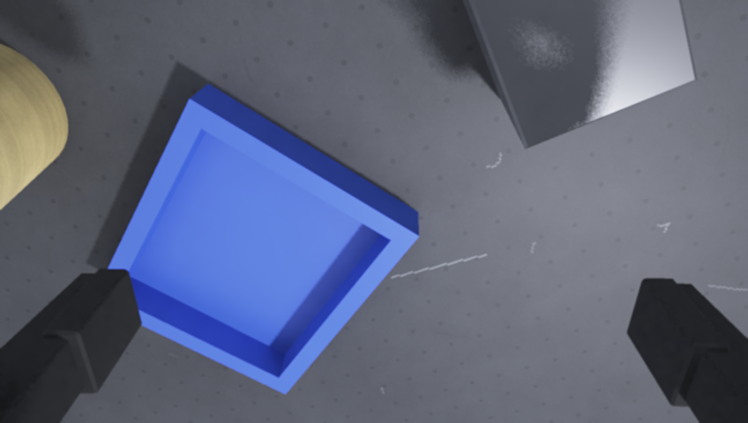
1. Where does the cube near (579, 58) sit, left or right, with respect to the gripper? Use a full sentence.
Horizontally, the cube near (579, 58) is offset from the gripper to the right.
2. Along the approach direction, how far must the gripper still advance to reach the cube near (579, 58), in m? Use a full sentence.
The cube near (579, 58) lies ahead of the gripper tips, along the gripper axis, by 0.035 meters.
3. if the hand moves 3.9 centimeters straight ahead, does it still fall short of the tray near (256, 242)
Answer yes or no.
yes
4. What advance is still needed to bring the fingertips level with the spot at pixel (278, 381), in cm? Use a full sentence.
Only counting the approach direction, the spot at pixel (278, 381) is forward of the fingertip plane by 6.9 centimeters.
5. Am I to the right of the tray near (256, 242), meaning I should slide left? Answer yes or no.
yes
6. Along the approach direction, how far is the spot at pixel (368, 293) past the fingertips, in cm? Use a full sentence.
In the gripper's forward direction, the gap from the tips to the spot at pixel (368, 293) measures 6.6 centimeters.
